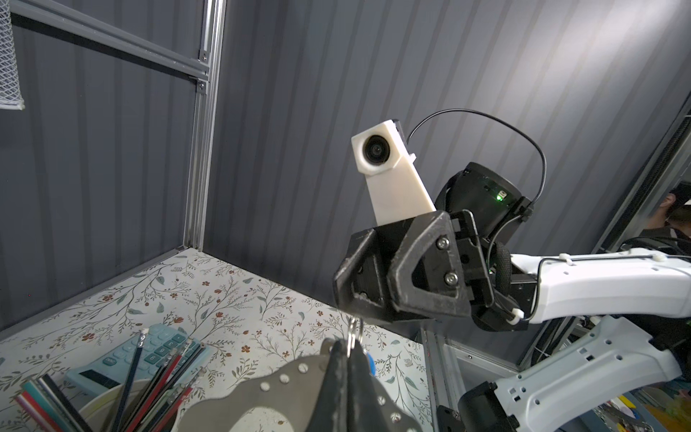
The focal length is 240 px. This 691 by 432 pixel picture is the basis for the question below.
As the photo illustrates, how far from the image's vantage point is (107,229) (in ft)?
1.685

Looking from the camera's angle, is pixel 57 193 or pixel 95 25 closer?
pixel 95 25

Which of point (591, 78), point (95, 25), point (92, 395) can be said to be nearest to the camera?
point (92, 395)

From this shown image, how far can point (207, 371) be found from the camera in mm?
423

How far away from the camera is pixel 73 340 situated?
0.401 meters

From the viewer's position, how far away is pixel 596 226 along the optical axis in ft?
1.792

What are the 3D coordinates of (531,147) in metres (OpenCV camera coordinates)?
(0.408, -0.140, 0.531)

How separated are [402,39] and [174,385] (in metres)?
0.676

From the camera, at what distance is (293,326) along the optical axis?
567 millimetres

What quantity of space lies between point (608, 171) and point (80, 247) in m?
1.093

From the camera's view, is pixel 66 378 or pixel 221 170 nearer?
pixel 66 378

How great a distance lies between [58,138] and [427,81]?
682 millimetres

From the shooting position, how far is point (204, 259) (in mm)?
680

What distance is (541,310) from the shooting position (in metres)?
0.248

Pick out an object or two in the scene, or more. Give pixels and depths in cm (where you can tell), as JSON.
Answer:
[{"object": "teal calculator", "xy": [149, 351]}, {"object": "white cup", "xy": [97, 408], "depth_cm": 25.3}]

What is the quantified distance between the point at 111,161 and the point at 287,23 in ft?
1.521

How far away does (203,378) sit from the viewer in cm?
41.0

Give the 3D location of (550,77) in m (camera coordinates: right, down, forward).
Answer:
(0.417, -0.265, 0.493)
